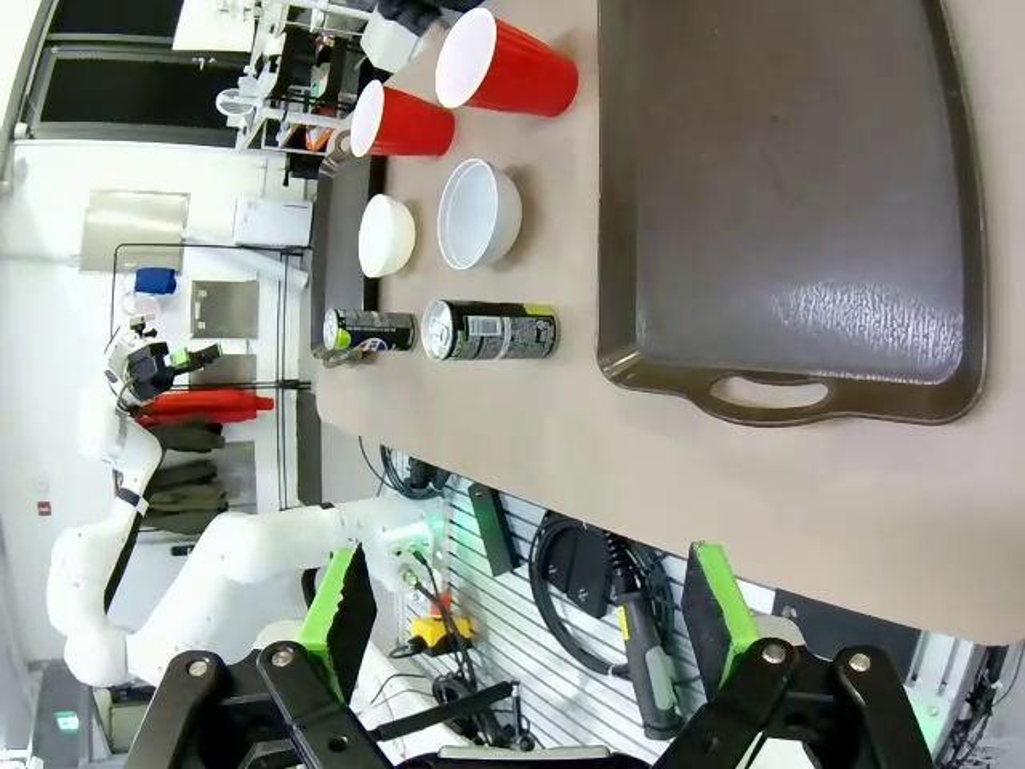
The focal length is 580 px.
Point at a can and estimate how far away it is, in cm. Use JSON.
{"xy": [460, 329], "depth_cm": 46.3}
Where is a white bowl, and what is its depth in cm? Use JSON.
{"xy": [497, 220], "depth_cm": 52.3}
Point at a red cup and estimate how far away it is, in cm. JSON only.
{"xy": [492, 68], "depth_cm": 42.5}
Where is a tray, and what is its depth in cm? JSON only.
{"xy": [791, 199], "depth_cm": 33.2}
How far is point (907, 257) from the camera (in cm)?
27.4
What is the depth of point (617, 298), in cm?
44.4
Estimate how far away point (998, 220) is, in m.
0.226
